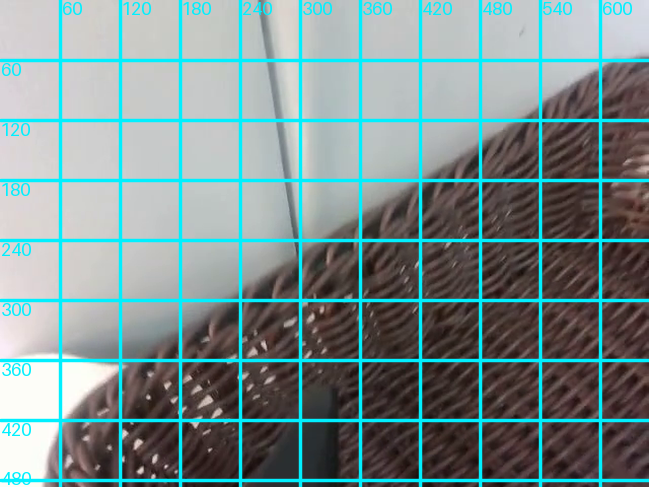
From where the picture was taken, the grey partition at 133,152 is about two hundred seventeen millimetres away.
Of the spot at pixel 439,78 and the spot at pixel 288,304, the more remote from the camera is the spot at pixel 439,78.
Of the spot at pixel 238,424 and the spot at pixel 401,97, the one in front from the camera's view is the spot at pixel 238,424.
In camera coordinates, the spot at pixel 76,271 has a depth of two hundred fifty millimetres.
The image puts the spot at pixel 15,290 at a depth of two hundred forty-three millimetres.
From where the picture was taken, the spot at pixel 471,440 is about two hundred thirty-four millimetres away.
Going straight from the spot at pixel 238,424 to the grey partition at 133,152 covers one hundred two millimetres.
